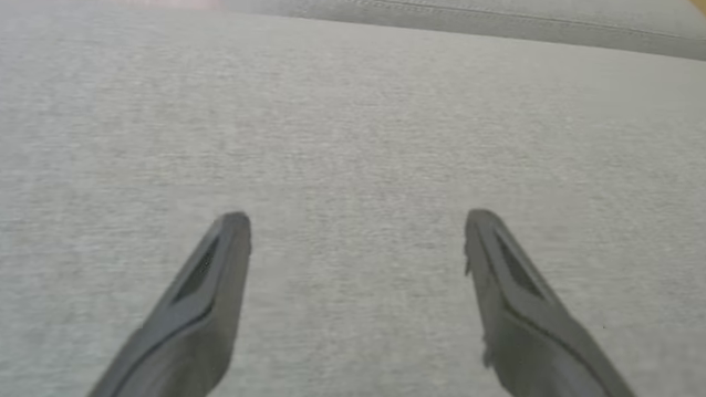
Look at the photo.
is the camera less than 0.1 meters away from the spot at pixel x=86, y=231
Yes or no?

No.

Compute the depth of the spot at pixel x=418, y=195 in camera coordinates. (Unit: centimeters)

20.9 centimeters.

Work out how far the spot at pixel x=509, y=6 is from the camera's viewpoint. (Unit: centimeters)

53.9 centimeters.

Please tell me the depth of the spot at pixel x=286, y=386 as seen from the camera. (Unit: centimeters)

14.4 centimeters.

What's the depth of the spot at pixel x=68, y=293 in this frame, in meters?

0.152 meters.

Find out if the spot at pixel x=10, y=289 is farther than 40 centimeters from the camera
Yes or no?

No.

